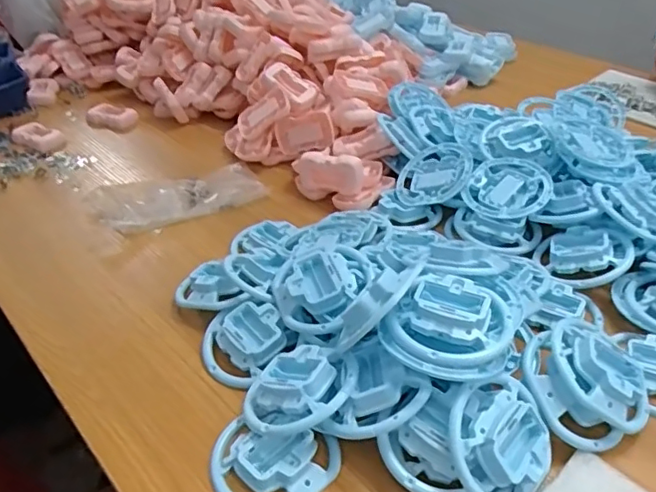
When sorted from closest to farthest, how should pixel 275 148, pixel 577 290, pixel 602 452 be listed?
pixel 602 452 → pixel 577 290 → pixel 275 148

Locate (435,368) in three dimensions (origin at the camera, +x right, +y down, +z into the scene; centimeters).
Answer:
(8.2, 9.3, 43.4)

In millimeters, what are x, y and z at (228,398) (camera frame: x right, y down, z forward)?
(-90, 139, 518)

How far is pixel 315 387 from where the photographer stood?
46.1 cm

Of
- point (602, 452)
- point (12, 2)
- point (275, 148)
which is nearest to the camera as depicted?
point (602, 452)

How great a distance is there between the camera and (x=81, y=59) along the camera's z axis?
1.128 metres

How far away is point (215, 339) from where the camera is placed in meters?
0.556

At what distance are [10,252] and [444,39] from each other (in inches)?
33.19

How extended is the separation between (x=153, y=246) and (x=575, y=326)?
0.495 metres

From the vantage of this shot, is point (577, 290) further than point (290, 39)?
No

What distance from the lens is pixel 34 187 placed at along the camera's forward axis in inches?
32.40

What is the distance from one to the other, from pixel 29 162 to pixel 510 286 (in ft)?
2.425

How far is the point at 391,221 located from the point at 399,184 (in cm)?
6.1

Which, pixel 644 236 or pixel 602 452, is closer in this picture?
pixel 602 452

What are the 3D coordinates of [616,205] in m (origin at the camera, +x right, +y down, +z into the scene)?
(0.323, -0.045, 0.638)

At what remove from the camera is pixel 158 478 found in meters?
0.463

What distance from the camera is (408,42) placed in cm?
107.2

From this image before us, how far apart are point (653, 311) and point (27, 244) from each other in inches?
28.10

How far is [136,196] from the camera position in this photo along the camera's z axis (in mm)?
782

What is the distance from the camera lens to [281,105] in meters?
0.844

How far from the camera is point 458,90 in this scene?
1079mm

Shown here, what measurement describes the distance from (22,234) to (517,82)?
910 mm

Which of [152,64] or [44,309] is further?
[152,64]
